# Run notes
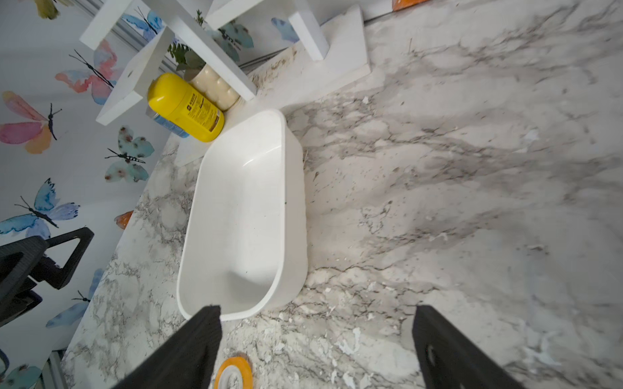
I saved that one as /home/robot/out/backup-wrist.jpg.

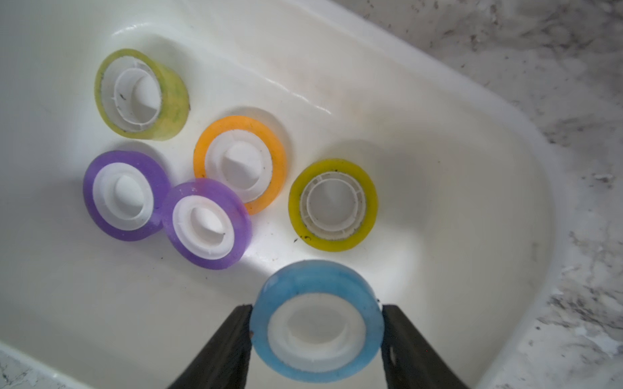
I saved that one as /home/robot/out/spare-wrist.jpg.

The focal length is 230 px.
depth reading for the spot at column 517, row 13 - 11.7 cm.
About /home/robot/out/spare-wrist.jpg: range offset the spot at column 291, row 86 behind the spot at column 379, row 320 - 4.3 cm.
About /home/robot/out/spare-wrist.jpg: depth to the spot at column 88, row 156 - 14.5 cm.
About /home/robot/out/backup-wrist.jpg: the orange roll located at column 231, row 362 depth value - 26.9 cm.
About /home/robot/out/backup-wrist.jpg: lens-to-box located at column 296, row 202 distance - 25.1 cm.
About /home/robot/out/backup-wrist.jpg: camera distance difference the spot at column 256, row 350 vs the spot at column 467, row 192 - 5.6 cm.
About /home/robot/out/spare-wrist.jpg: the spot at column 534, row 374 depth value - 15.2 cm.
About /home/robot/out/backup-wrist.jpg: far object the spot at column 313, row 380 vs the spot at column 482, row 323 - The spot at column 313, row 380.
